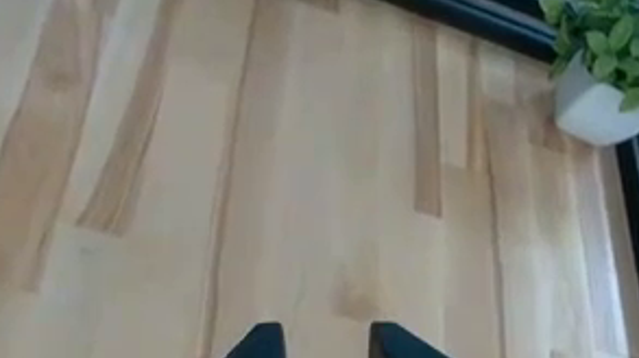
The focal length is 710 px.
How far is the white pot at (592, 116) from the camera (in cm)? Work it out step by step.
Physical size: about 7.4 cm
Edges: (557, 85), (631, 137)
Size in the image = sqrt((631 - 557)^2 + (137 - 85)^2) = 90 px
Depth = focal length * physical size / size in the image = 710 * 7.4 / 90 = 58.4 cm
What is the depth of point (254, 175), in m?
0.485
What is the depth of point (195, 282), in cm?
43.5
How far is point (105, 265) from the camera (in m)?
0.420
